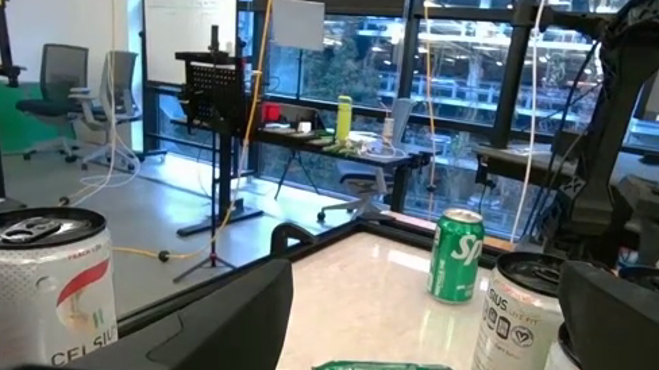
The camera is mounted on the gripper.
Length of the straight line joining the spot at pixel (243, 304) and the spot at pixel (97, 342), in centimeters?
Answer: 18.5
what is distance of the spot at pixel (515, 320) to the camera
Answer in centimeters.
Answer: 19.8
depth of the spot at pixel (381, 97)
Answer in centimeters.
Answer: 356.2
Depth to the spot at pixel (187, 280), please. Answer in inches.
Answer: 92.1
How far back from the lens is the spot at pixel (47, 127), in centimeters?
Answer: 412.9
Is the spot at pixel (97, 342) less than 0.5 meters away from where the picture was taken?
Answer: yes
